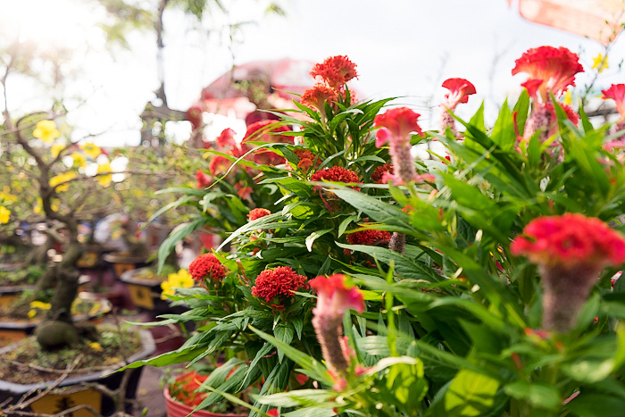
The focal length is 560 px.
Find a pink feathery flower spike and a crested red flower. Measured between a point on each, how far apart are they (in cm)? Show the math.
Pink feathery flower spike: pixel (334, 318), depth: about 50.4 cm
Crested red flower: pixel (548, 70), depth: about 59.7 cm
Gap in the image plane: about 34.1 cm
Depth gap = 59.7 - 50.4 = 9.3 cm
Total distance = sqrt(gap in the image plane^2 + depth gap^2) = sqrt(34.1^2 + 9.3^2) = 35.3 cm
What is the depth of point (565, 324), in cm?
42.4
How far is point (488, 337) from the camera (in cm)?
48.7
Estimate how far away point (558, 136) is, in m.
0.585
